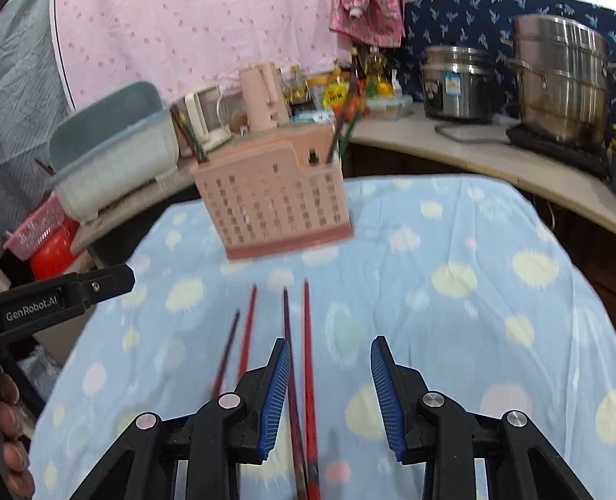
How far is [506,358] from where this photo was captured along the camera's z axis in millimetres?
187

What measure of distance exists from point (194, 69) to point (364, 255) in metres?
0.97

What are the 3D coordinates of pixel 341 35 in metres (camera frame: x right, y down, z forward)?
(0.129, -1.011, 1.045)

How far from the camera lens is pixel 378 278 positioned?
31.0 cm

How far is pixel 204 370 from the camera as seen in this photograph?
25.9 centimetres

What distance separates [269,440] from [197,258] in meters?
0.41

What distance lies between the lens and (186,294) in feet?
1.21

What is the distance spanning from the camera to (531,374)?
166 mm

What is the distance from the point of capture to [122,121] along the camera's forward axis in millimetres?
725

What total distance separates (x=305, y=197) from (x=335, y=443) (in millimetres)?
274

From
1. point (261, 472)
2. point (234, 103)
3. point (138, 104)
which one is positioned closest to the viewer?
point (261, 472)

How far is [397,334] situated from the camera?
244 mm

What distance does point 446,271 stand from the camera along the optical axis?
291 mm

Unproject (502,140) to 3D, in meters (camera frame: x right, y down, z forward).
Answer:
(0.510, -0.310, 0.594)

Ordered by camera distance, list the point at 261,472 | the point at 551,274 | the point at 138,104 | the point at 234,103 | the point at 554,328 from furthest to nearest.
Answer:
the point at 234,103, the point at 138,104, the point at 551,274, the point at 554,328, the point at 261,472

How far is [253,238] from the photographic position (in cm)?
39.0

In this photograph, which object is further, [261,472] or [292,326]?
[292,326]

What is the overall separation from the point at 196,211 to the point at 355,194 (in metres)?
0.34

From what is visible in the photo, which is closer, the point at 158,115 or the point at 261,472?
the point at 261,472

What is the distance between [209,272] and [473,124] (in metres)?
0.88

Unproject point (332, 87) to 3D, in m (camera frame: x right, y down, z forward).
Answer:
(0.083, -0.629, 0.968)

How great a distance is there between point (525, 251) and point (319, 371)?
28.4 centimetres

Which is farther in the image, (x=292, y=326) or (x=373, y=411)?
(x=292, y=326)
